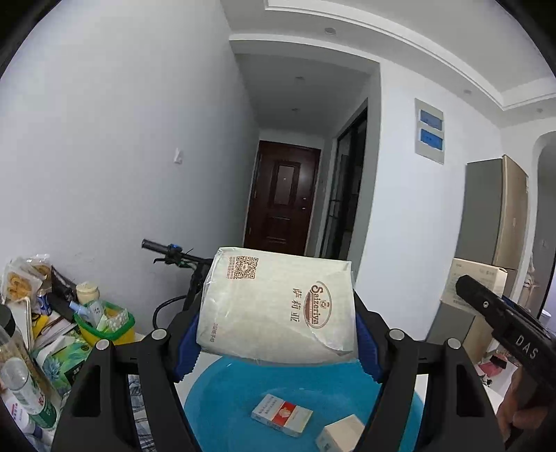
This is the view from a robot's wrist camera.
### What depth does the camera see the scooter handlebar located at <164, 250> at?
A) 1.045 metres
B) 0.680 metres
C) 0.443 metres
B) 0.680 metres

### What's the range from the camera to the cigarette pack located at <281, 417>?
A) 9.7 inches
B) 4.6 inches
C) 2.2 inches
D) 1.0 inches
A) 9.7 inches

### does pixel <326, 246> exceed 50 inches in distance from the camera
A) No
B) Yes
B) Yes

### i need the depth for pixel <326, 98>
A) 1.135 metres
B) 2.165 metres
B) 2.165 metres

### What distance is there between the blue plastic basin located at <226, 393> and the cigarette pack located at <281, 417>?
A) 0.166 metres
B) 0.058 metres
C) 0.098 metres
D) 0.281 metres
C) 0.098 metres

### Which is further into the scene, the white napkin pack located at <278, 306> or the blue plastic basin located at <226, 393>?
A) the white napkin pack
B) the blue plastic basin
B) the blue plastic basin

